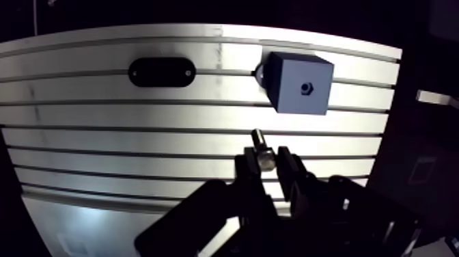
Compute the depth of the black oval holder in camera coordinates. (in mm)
Around 373 millimetres
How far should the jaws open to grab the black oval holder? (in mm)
Around 45 millimetres
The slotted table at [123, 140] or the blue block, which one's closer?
The blue block
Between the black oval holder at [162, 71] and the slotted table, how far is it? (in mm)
Around 149 millimetres
